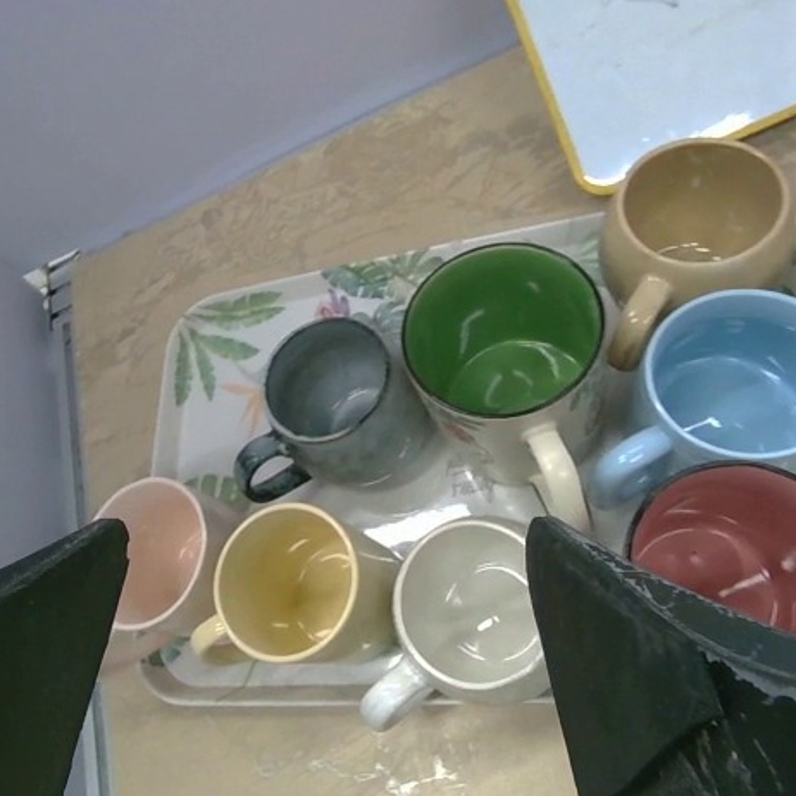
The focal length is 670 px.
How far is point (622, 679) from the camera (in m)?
0.094
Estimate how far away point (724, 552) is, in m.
0.328
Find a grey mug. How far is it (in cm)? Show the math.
Pixel: (343, 448)
Edge pixels: (317, 320), (338, 484)
Apparent span = √((338 - 317)² + (484 - 320)²) = 165 px
Real span ≈ 10.0 cm
Distance = focal length × real span / apparent span = 670 × 10.0 / 165 = 40.6 cm
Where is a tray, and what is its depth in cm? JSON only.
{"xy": [221, 345], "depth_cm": 54.0}
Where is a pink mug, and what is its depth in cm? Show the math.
Pixel: (178, 529)
Edge pixels: (165, 479), (172, 640)
Apparent span = √((172 - 165)² + (640 - 479)²) = 161 px
Real span ≈ 9.3 cm
Distance = focal length × real span / apparent span = 670 × 9.3 / 161 = 38.7 cm
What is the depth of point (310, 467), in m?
0.404
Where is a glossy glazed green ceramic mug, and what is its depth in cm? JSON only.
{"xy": [503, 326], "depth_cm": 40.6}
